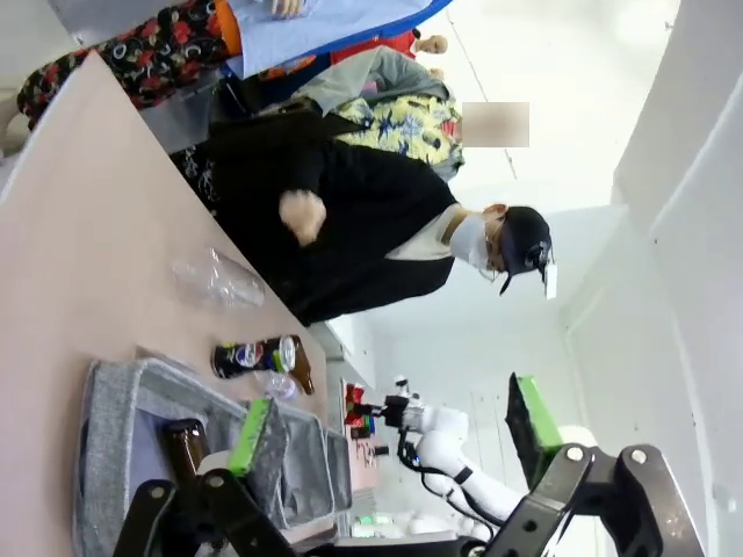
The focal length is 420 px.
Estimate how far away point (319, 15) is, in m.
0.709
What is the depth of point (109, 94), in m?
0.422
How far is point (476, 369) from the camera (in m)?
3.845
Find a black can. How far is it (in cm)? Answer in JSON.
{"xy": [272, 354], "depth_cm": 63.7}
